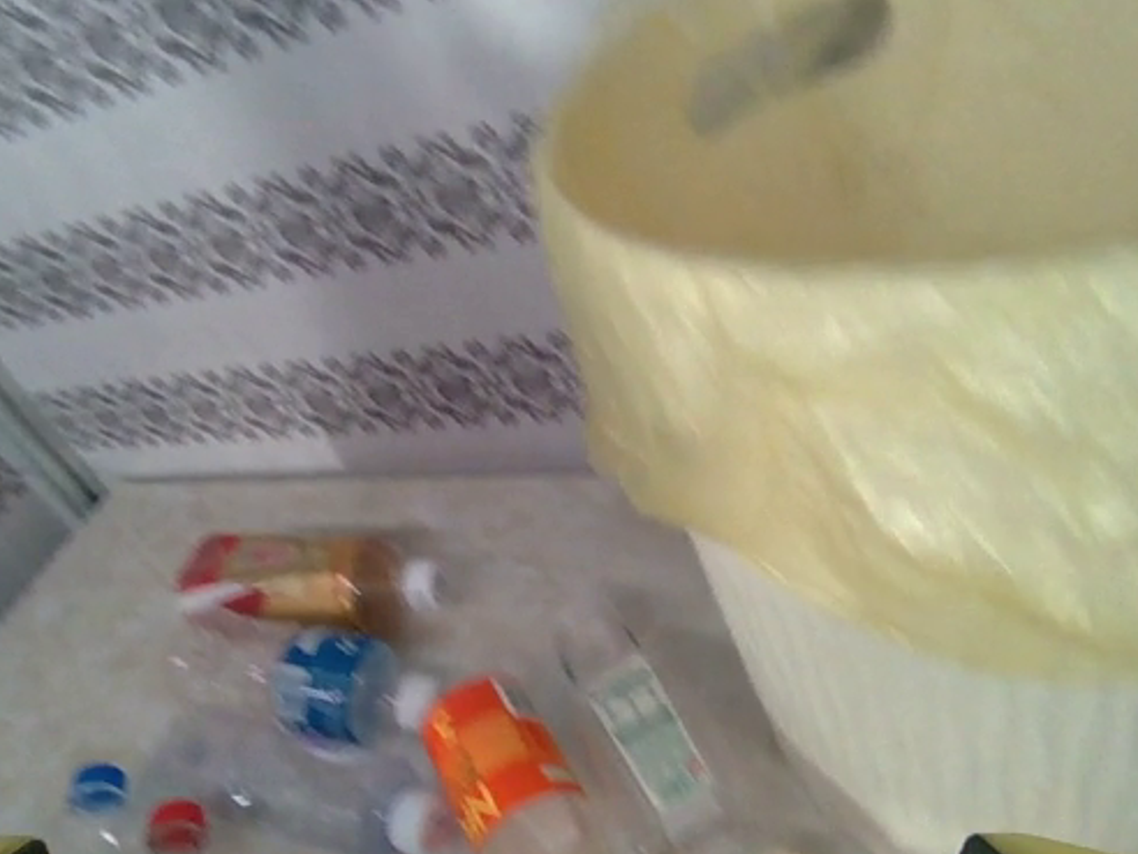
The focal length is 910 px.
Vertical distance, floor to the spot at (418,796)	42 mm
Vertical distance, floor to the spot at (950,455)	265 mm
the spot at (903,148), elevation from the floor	220 mm
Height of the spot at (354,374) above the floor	89 mm
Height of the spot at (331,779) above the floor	44 mm
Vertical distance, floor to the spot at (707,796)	62 mm
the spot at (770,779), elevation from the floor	0 mm
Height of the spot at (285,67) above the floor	291 mm
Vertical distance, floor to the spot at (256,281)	171 mm
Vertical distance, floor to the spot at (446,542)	0 mm
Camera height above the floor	393 mm
